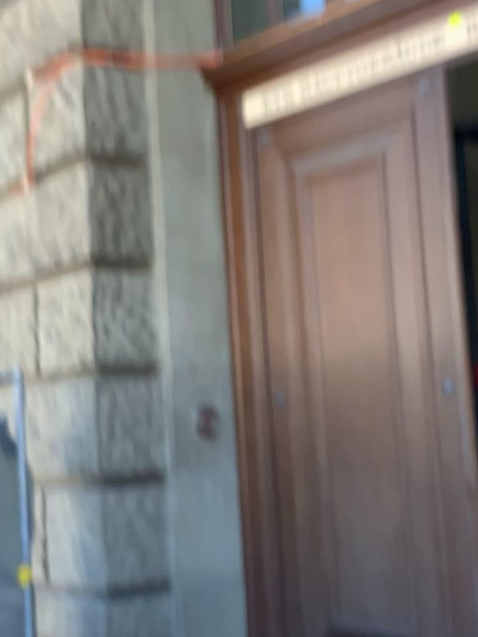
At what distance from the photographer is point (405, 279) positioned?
4.71 m

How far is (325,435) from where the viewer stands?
497 centimetres

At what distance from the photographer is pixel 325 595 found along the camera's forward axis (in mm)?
4958

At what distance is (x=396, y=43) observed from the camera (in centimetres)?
471

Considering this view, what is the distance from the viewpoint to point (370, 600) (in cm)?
478

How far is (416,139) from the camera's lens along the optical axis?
15.3 ft

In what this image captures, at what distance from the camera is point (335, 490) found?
4.93 meters
